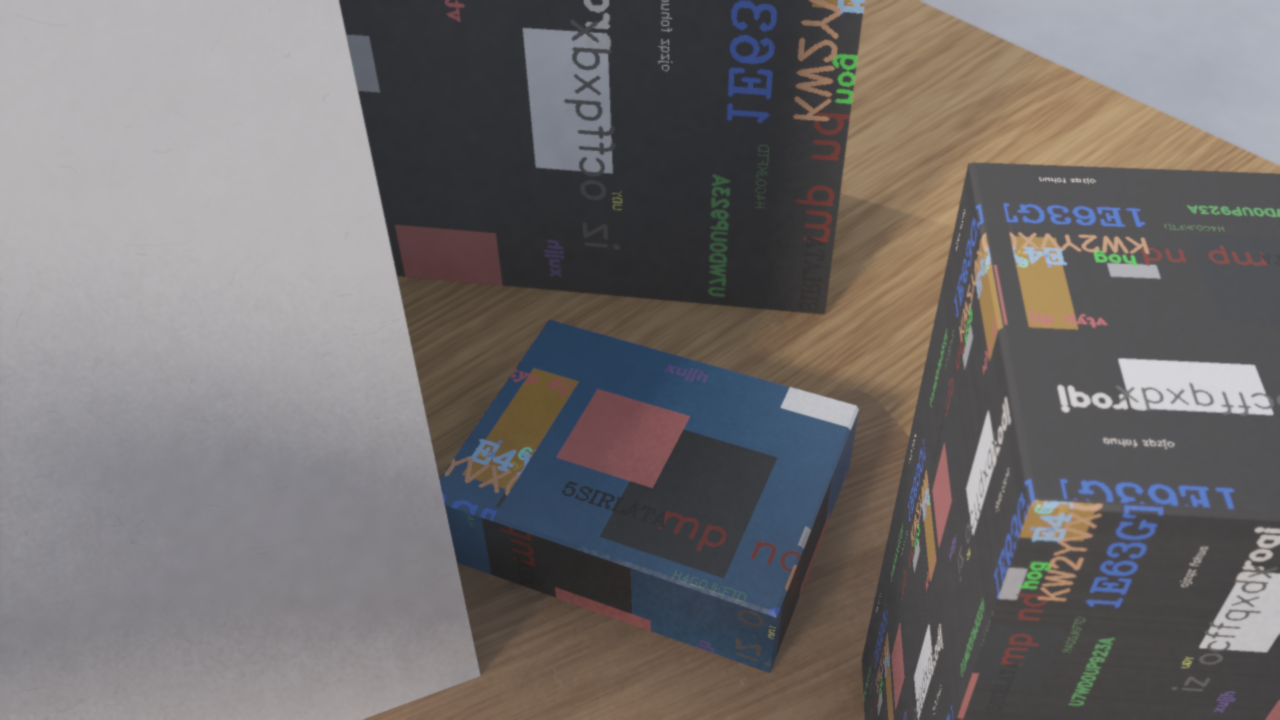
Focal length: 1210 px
Which lies at a shorter distance from the camera: the spot at (1241, 319) or the box at (651, 489)? Return JSON. -> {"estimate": "spot at (1241, 319)"}
What depth does the camera see the spot at (1248, 477) at? (in mm) Roughly is fine. Return JSON. -> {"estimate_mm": 143}
Tell me if the spot at (337, 377) is nearer to the camera than 100 mm. Return JSON. -> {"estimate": false}
what's the real distance the spot at (686, 320) to the box at (651, 489)
(in mm) Roughly is fine. Return JSON. -> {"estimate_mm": 94}
What's the distance from my viewpoint to the spot at (519, 182)? (in mm) Roughly is fine. Return JSON. -> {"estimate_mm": 361}
what's the real distance the spot at (228, 449) to the spot at (1241, 319)
(in mm) Roughly is fine. Return JSON. -> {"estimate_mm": 163}
closer to camera: the spot at (1193, 642) or the spot at (686, 320)? Return JSON. -> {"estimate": "spot at (1193, 642)"}
Judging from the image, how far is the spot at (519, 182) from the spot at (337, 377)? (in mm) Roughly is fine. Return JSON. -> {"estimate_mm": 161}
